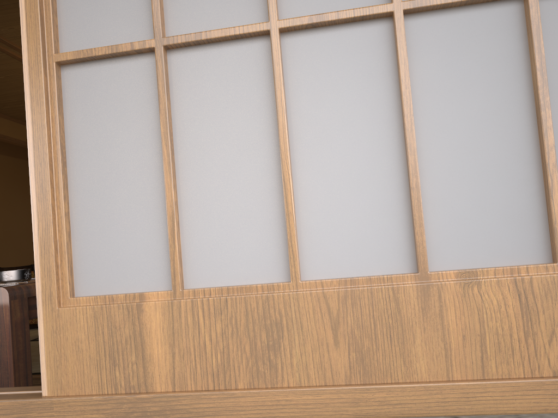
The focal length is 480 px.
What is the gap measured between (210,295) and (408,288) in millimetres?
210

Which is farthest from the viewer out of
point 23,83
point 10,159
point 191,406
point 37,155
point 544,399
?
point 10,159

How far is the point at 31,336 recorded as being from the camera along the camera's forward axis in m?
3.70

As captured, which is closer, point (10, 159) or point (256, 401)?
point (256, 401)

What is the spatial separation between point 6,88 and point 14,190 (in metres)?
2.67

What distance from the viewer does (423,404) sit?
1.56 ft

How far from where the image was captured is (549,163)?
481 millimetres

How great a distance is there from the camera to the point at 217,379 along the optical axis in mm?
515

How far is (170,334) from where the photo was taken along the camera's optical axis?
0.52 m

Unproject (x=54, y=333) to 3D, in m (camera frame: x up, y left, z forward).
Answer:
(-0.13, 0.25, 0.55)

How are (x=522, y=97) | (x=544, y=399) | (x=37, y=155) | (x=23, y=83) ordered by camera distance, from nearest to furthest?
(x=544, y=399) < (x=37, y=155) < (x=522, y=97) < (x=23, y=83)

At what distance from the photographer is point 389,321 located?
491mm

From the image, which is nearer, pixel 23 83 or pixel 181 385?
pixel 181 385

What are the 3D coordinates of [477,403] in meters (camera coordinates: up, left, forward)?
(-0.18, -0.19, 0.47)

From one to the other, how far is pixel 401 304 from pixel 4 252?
793 centimetres

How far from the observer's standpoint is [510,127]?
11.1 ft

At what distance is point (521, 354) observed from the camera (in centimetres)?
47

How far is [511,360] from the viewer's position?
1.55 ft

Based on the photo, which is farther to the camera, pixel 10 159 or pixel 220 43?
pixel 10 159

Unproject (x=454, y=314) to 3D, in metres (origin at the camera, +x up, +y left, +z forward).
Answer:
(-0.10, -0.18, 0.48)

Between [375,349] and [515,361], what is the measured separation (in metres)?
0.13

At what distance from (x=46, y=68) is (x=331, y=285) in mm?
414

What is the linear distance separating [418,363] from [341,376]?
8cm
